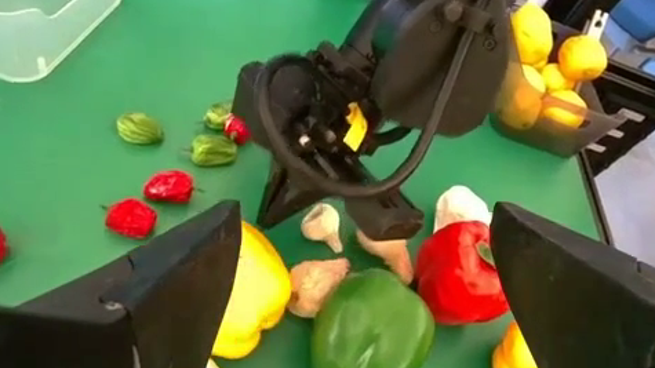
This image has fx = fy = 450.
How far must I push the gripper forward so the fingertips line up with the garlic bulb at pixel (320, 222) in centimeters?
Something like 22.9 centimeters.
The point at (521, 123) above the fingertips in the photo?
Yes.
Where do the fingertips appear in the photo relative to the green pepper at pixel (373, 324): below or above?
In the photo, the fingertips are above the green pepper at pixel (373, 324).
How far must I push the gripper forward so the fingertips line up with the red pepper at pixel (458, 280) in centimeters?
Something like 17.1 centimeters.
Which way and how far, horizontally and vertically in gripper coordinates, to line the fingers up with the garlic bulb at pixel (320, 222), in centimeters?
Go 1.6 centimeters left and 13.1 centimeters down.
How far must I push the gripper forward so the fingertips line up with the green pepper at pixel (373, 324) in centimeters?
Something like 12.8 centimeters.
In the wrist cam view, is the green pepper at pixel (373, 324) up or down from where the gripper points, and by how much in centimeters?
Approximately 14.6 centimeters down.
